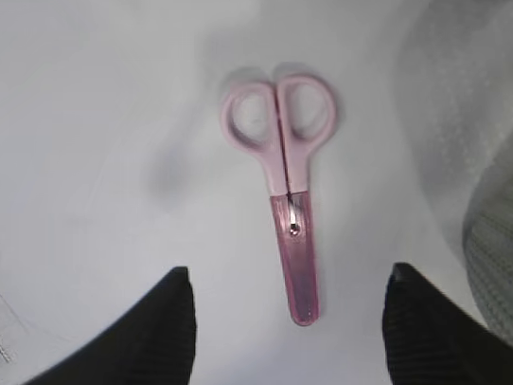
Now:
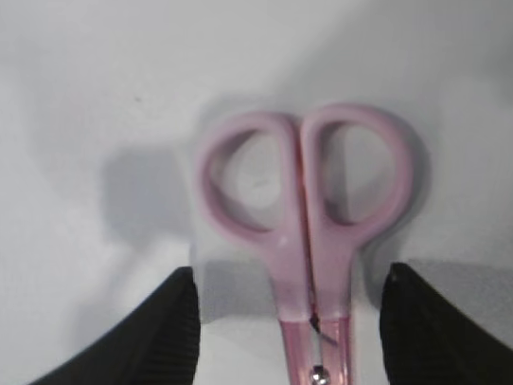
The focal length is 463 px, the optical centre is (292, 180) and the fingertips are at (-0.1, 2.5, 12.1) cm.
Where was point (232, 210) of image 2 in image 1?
[240, 135]
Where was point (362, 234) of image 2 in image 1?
[313, 144]
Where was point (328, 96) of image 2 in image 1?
[290, 70]
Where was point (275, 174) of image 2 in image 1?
[263, 116]
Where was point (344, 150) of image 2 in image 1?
[299, 103]
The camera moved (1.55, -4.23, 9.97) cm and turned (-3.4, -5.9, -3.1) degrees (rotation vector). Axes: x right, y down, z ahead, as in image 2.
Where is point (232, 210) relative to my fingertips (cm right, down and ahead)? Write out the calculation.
Match in image 1: (240, 135)
Lens distortion: small
Without the rotation = (240, 135) rotated by (3.4, 5.9, 3.1) degrees = (291, 106)
Disparity in y = 106 − 210 = -104 px
Pixels from centre = 106 − 180 = -74 px
Depth = (focal length × move down − pixels from centre × move ahead) ÷ disparity = (463 × (-4.23) − (-74) × 9.97) ÷ (-104) = (-1958.49 − (-737.78)) ÷ (-104) = -1220.71 ÷ (-104) = 11.7 cm
Right of the camera = (x − centre x) × depth ÷ focal length = (232 − 292) × 11.7 ÷ 463 = -1.5 cm
Down from the camera = (y − centre y) × depth ÷ focal length = (210 − 180) × 11.7 ÷ 463 = 0.8 cm
From the fingertips = (right, down, depth) − fingertips = (-1.5, 0.8, 11.7) − (-0.1, 2.5, 12.1) = (-1.4, -1.7, -0.4) cm
Is that point where the fingertips would close? maybe
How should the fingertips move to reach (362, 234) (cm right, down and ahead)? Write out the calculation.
Match in image 1: (313, 144)
Lens distortion: small
Without the rotation = (313, 144) rotated by (3.4, 5.9, 3.1) degrees = (364, 118)
Disparity in y = 118 − 234 = -116 px
Pixels from centre = 118 − 180 = -62 px
Depth = (focal length × move down − pixels from centre × move ahead) ÷ disparity = (463 × (-4.23) − (-62) × 9.97) ÷ (-116) = (-1958.49 − (-618.14)) ÷ (-116) = -1340.35 ÷ (-116) = 11.6 cm
Right of the camera = (x − centre x) × depth ÷ focal length = (362 − 292) × 11.6 ÷ 463 = 1.8 cm
Down from the camera = (y − centre y) × depth ÷ focal length = (234 − 180) × 11.6 ÷ 463 = 1.4 cm
From the fingertips = (right, down, depth) − fingertips = (1.8, 1.4, 11.6) − (-0.1, 2.5, 12.1) = (1.9, -1.1, -0.5) cm
Is that point where the fingertips would close? maybe
